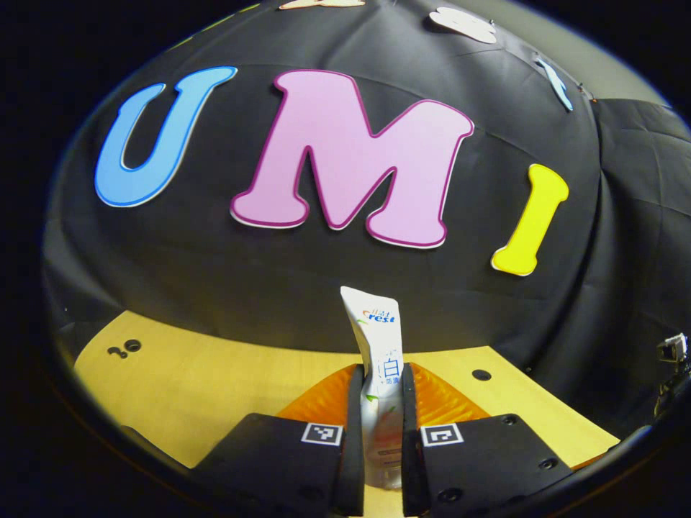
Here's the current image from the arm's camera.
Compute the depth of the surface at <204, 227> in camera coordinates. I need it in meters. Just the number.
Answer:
0.331
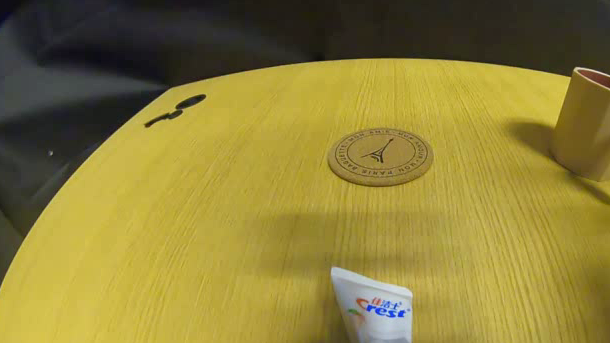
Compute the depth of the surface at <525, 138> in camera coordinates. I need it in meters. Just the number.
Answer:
0.262
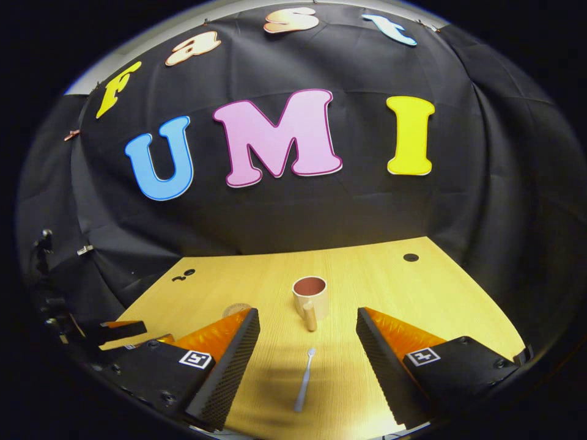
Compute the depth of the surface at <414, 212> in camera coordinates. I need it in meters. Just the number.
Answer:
0.592
